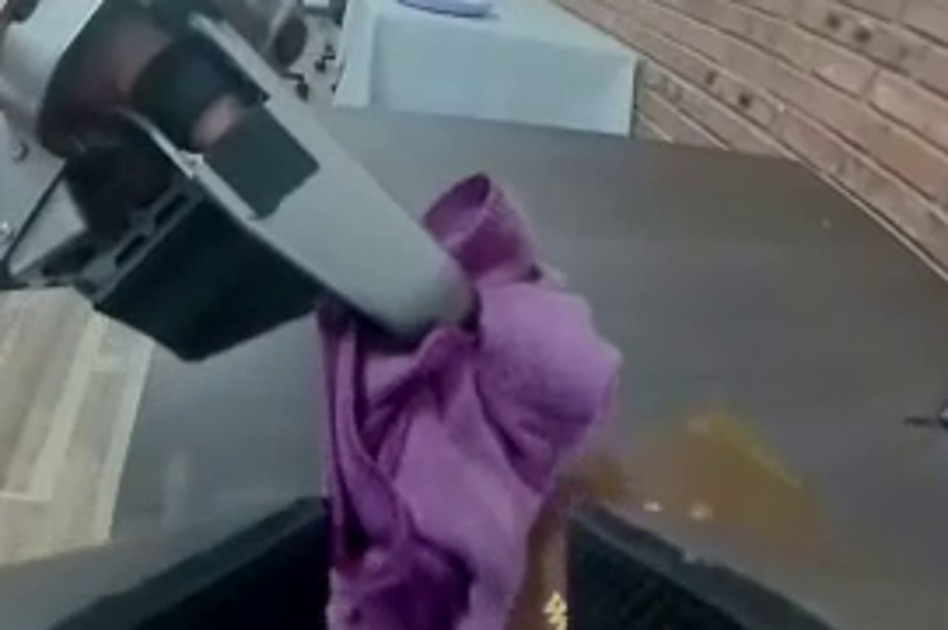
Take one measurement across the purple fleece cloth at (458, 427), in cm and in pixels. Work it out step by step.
Physical span ≈ 6.5 cm
Edge pixels: (326, 364), (556, 474)
Span in the image = √((556 − 326)² + (474 − 364)²) = 255 px
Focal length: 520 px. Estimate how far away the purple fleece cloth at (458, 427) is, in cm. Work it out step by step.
Depth = focal length × physical span ÷ span in the image = 520 × 6.5 ÷ 255 = 13.3 cm
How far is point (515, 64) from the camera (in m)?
1.062
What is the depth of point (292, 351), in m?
0.265
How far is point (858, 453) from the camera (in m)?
0.265
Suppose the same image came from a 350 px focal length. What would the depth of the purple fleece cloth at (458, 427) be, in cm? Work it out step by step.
Depth = focal length × physical span ÷ span in the image = 350 × 6.5 ÷ 255 = 8.9 cm
